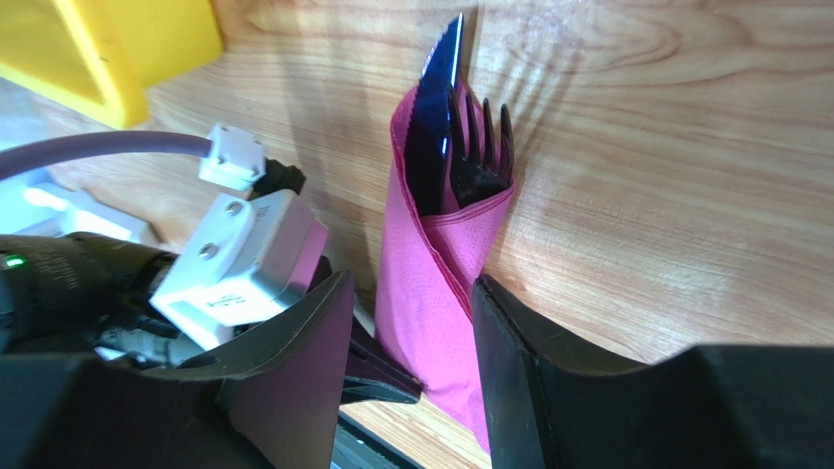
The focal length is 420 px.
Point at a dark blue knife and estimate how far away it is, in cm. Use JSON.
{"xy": [427, 139], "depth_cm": 15.8}
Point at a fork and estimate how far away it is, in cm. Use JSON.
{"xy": [479, 173], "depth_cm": 15.4}
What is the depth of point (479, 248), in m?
0.168
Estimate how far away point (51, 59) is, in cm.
21.4
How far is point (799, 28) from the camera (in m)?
0.090
